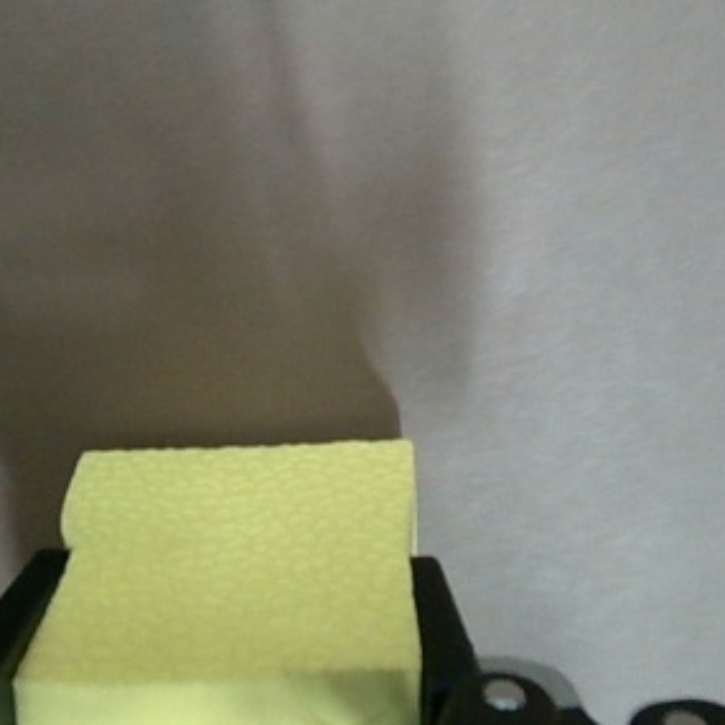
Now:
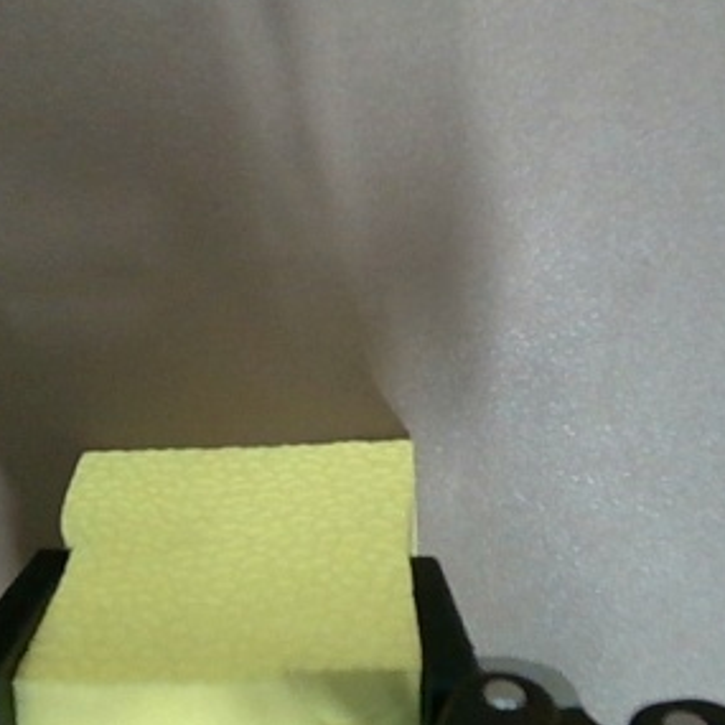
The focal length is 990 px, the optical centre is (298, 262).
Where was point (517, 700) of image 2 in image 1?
on the gripper
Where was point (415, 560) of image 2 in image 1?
on the gripper
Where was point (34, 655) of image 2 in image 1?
on the gripper
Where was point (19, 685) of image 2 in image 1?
on the gripper
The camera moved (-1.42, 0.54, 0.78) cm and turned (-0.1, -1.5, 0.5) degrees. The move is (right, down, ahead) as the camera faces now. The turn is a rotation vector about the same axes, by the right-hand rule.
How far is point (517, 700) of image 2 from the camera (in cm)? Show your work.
In image 1: it moves with the camera, so can't triangulate
Depth by eye ≈ 11.4 cm
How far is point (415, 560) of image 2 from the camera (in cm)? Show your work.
In image 1: it moves with the camera, so can't triangulate
Depth by eye ≈ 15.5 cm
